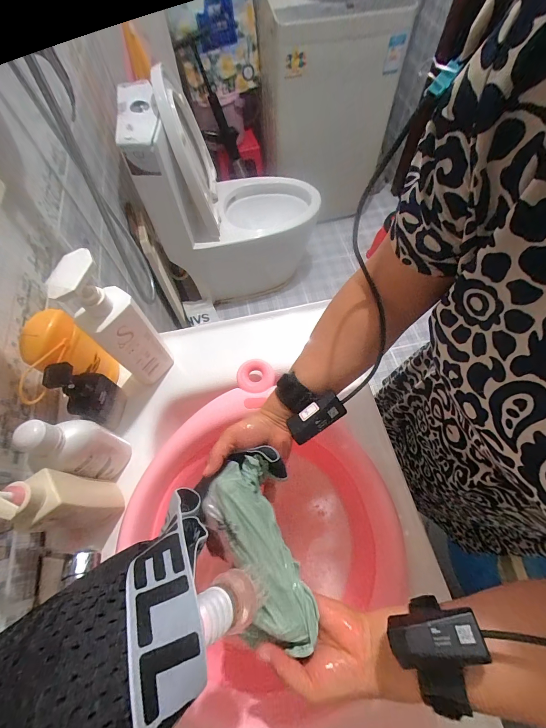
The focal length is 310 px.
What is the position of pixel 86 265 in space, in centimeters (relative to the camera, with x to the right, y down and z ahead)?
(-20.1, -10.6, 33.2)

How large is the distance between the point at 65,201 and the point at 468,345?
78.8 centimetres

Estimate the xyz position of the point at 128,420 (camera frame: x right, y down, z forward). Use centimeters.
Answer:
(-24.7, 9.6, 52.5)

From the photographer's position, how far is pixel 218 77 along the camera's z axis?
1256mm

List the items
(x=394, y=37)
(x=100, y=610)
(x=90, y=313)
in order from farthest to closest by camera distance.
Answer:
1. (x=394, y=37)
2. (x=90, y=313)
3. (x=100, y=610)

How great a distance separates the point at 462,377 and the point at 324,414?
0.146m

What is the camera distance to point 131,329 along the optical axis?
41.5 cm

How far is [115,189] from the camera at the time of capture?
0.985 metres

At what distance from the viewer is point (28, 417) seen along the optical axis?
419 millimetres

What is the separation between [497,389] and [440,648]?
0.206 metres

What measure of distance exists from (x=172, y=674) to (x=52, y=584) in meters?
0.354

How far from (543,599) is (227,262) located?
131.0 centimetres

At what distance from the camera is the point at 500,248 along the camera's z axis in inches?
7.78

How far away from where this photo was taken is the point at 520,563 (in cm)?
65.0

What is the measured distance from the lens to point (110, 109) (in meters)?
1.148

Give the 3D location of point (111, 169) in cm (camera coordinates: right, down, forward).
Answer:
(-50.7, -61.0, 96.6)

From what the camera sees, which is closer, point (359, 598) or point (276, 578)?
point (276, 578)

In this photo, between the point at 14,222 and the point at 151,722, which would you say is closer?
the point at 151,722

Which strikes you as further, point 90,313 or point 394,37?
point 394,37

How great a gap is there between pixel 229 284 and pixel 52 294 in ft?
3.950

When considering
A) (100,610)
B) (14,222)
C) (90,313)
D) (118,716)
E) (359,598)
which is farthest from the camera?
(14,222)

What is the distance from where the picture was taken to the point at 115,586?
16.8cm

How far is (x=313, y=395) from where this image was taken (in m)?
0.384
